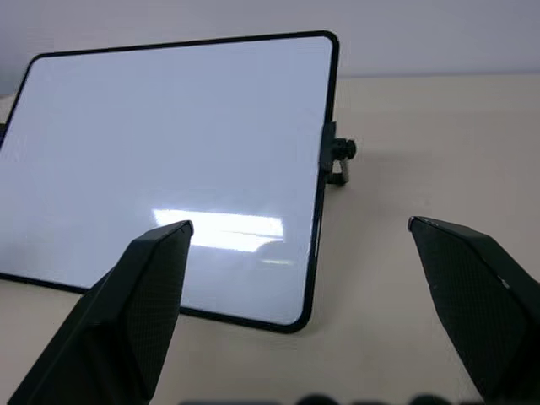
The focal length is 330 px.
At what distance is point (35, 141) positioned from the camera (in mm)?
284

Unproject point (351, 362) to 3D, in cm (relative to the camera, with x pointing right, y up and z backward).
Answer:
(5.2, -9.7, -20.0)

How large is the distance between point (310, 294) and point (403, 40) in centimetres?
33.4

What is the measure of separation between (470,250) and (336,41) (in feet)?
0.675

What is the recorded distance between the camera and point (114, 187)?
254 mm

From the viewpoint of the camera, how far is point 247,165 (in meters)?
0.229

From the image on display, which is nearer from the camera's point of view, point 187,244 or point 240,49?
point 187,244

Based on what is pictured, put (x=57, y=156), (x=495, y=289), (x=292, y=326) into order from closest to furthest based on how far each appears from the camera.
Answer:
(x=495, y=289)
(x=292, y=326)
(x=57, y=156)

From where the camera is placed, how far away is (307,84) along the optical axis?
0.232m

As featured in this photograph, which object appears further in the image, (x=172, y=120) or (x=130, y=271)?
(x=172, y=120)

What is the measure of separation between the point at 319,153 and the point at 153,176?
12.2 centimetres

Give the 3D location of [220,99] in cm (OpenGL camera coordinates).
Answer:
(-3.4, 7.7, -24.9)

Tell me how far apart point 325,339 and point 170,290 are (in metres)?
0.157

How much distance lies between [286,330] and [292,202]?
78 mm

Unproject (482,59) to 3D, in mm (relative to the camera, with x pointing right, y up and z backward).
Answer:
(247, 163, -375)

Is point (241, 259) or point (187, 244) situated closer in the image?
point (187, 244)

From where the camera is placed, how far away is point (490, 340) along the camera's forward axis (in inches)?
2.68

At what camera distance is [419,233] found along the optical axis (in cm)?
9.9

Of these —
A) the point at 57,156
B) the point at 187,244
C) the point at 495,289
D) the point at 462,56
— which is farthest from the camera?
the point at 462,56

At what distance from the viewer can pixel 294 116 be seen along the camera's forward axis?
22.9 cm

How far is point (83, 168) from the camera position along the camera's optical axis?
0.857 ft

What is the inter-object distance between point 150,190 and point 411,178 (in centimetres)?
21.1

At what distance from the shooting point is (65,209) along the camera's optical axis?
0.255 metres
